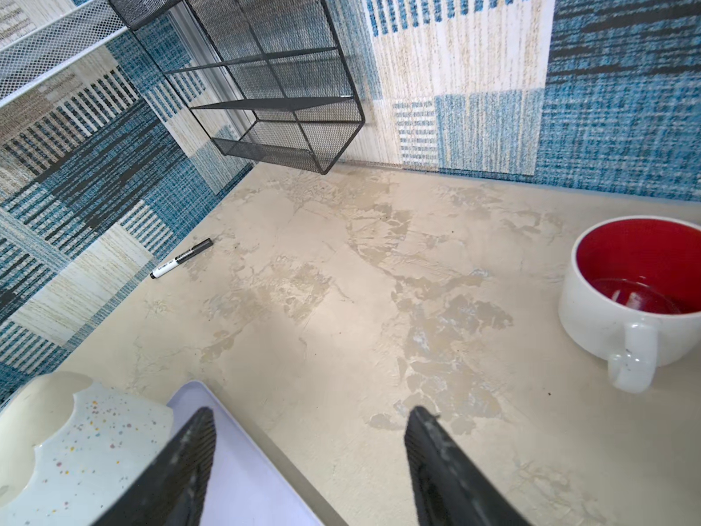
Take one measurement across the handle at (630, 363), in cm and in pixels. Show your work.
Real size ≈ 4.5 cm
Edge pixels: (624, 390), (641, 324)
Apparent size = √((641 − 624)² + (390 − 324)²) = 68 px
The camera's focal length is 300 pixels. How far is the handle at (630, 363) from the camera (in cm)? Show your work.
Depth = focal length × real size ÷ apparent size = 300 × 4.5 ÷ 68 = 19.9 cm
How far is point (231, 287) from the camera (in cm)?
51.5
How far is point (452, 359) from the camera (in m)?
0.30
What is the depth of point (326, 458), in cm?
29.3
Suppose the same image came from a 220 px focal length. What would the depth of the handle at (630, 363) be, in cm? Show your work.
Depth = focal length × real size ÷ apparent size = 220 × 4.5 ÷ 68 = 14.6 cm
